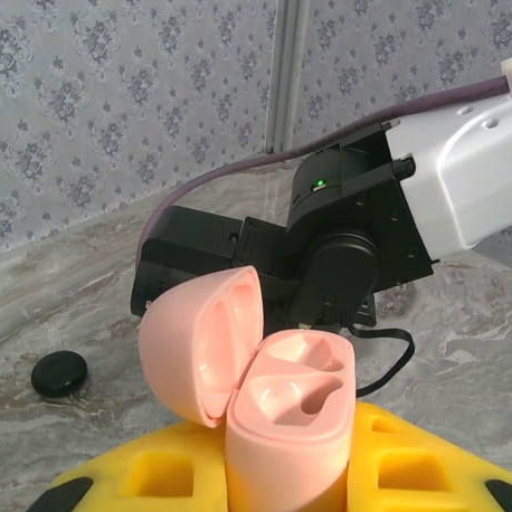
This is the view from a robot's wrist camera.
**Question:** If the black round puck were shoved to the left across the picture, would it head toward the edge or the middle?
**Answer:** the edge

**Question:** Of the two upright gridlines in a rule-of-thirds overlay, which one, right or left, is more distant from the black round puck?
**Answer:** right

